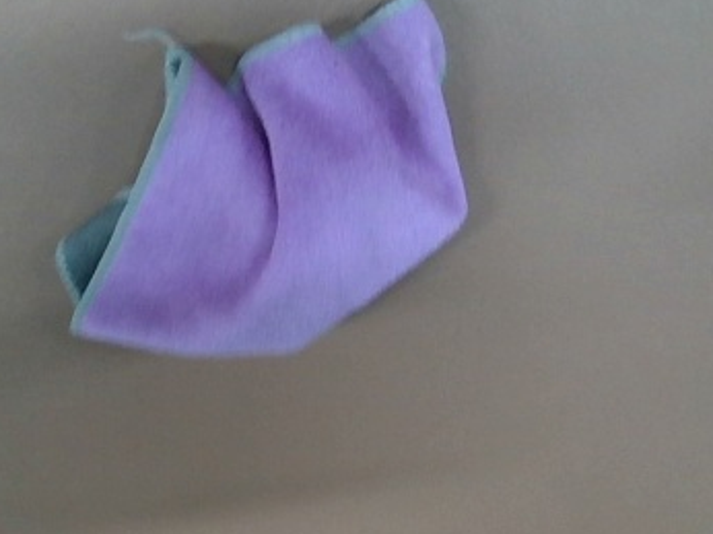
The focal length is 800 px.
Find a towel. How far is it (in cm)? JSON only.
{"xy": [299, 180], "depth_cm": 34.2}
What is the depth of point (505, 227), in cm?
37.2
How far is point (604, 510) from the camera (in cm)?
43.7
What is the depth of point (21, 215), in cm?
37.3
